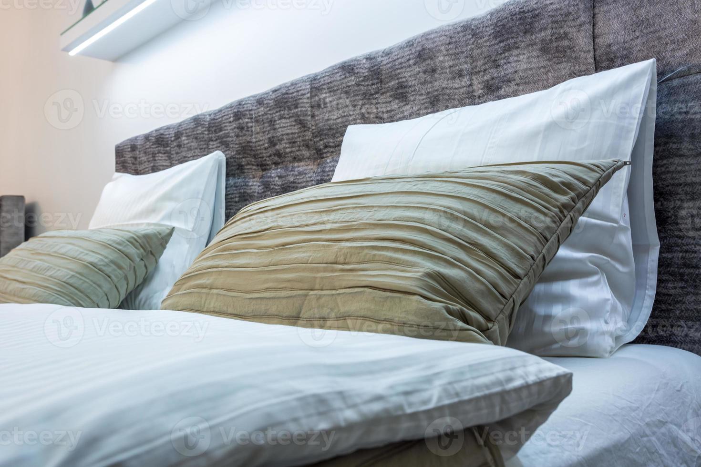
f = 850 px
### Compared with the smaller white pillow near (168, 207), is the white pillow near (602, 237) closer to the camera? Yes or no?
Yes

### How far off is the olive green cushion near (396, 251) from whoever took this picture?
Around 83.9 cm

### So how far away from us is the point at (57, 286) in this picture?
Around 132.7 cm

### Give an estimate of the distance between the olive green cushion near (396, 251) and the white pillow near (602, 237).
Around 28.9 cm

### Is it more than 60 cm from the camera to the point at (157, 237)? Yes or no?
Yes

